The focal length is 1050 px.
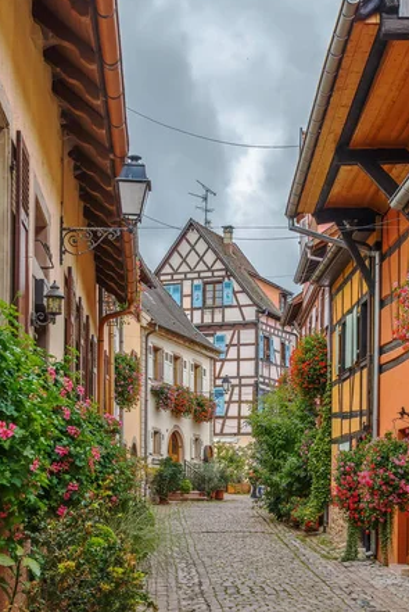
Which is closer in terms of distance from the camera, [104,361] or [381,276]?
[381,276]

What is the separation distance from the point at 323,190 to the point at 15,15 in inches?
282

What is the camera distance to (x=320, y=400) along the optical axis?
70.3ft

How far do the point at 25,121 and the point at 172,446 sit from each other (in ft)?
103

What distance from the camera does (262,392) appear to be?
44863mm

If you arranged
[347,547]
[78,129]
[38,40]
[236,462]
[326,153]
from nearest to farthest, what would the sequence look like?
[38,40] < [78,129] < [326,153] < [347,547] < [236,462]

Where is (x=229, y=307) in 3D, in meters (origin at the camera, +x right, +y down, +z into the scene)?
(1.09, 0.06, 45.71)

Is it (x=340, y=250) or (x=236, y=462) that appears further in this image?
(x=236, y=462)

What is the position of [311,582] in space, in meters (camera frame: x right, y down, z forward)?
(1.23, 3.17, 12.02)

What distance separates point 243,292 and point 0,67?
3968 cm

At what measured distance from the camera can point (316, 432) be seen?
20.9 meters

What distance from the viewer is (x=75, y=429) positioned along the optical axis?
580 cm

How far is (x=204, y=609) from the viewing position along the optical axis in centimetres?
981

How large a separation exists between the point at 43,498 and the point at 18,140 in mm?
2345

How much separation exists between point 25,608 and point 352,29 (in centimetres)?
564

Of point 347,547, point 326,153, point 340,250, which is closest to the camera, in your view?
point 326,153

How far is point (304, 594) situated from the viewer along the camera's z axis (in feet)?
35.7

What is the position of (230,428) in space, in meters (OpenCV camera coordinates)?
(1.12, 5.20, 44.70)

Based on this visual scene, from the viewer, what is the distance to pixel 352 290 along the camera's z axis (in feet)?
57.2

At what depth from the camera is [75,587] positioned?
18.0ft

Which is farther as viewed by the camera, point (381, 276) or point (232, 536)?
point (232, 536)

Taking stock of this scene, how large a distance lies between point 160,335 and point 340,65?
26474 millimetres

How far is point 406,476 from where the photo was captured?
1164cm
